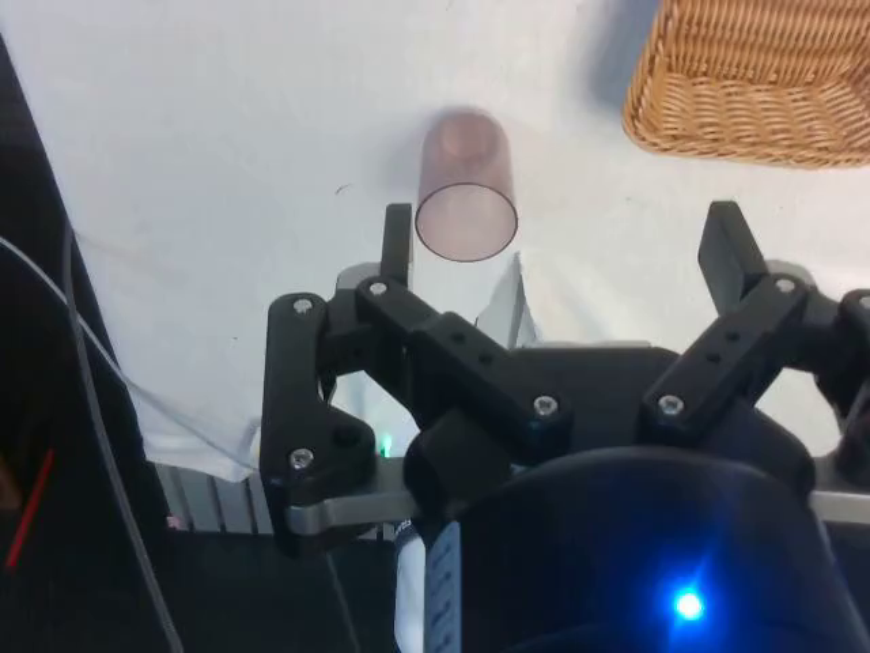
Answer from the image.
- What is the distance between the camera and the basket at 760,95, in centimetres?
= 56.0
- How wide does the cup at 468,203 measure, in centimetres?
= 6.2
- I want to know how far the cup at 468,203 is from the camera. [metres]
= 0.537
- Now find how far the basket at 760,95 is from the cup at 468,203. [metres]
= 0.212
